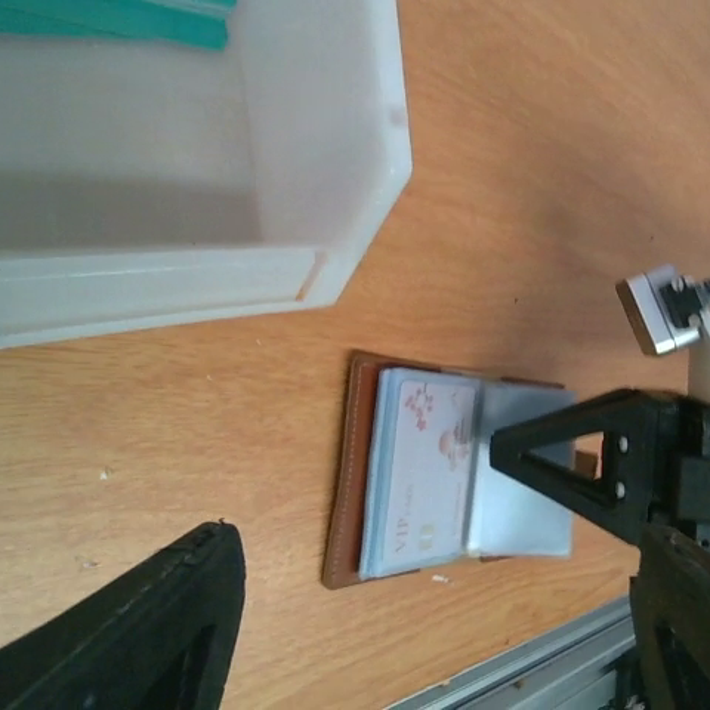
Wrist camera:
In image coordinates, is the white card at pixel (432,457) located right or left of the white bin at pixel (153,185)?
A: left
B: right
B
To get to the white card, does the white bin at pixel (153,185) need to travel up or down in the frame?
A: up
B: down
B
